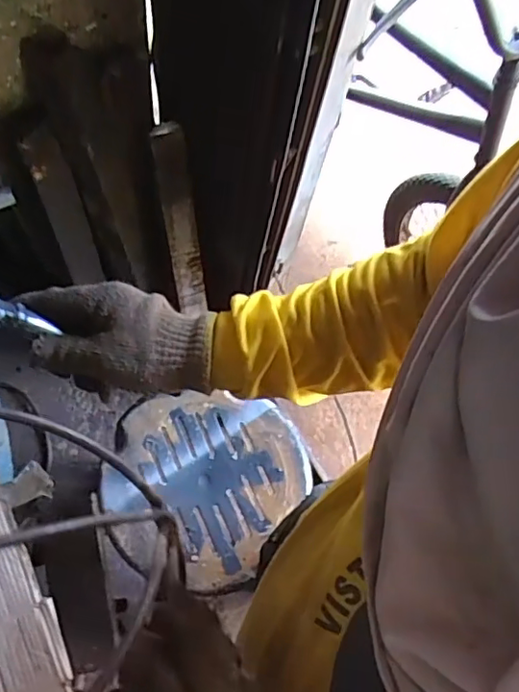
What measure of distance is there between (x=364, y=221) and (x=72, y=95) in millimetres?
863

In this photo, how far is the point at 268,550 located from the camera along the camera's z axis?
0.538 meters

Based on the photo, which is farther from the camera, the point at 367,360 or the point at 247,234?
the point at 247,234

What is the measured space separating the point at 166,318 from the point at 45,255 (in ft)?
3.005

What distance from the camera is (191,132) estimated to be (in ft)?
3.195

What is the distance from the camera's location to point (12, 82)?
32.25 inches

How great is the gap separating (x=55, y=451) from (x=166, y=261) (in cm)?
53.2

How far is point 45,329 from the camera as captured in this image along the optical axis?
41.2 centimetres

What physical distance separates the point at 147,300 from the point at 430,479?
0.863 feet

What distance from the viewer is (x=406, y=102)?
1266 mm

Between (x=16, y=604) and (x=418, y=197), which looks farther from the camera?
(x=418, y=197)

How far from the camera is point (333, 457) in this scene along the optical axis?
1397 millimetres

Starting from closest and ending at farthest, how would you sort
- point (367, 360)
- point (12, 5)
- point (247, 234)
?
point (367, 360) → point (12, 5) → point (247, 234)

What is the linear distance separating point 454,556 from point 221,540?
689 millimetres

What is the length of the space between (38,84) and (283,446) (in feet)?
2.140

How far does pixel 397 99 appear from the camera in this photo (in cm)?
125.0

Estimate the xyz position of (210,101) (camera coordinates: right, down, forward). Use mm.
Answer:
(-77, -374, 898)

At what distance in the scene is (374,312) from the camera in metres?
0.402

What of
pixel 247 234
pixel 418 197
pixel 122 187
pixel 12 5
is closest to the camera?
pixel 12 5

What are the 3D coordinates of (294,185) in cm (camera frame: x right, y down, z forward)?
(4.4, -21.2, 78.7)

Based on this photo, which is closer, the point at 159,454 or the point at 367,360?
the point at 367,360

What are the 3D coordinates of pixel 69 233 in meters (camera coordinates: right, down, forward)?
(-0.339, -0.200, 1.004)

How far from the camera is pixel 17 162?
0.921m
